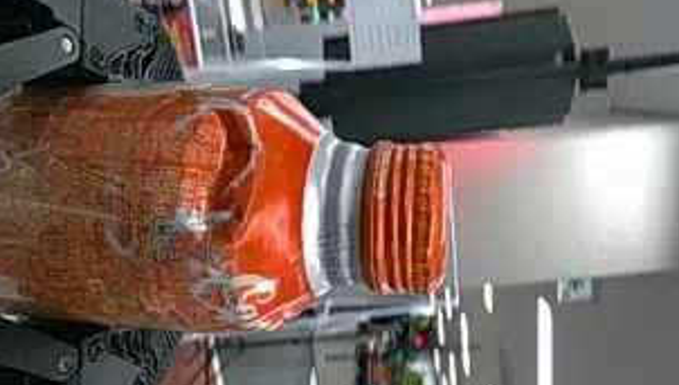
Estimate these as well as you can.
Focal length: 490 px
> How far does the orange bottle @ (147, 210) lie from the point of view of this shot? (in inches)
4.7 inches
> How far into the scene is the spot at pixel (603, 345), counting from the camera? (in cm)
307.6 centimetres
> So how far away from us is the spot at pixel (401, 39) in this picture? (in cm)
135.7 centimetres
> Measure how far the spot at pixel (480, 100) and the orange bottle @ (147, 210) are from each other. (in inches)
54.2 inches
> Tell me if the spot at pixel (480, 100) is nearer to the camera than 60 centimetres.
no
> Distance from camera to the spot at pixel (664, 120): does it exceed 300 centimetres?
no
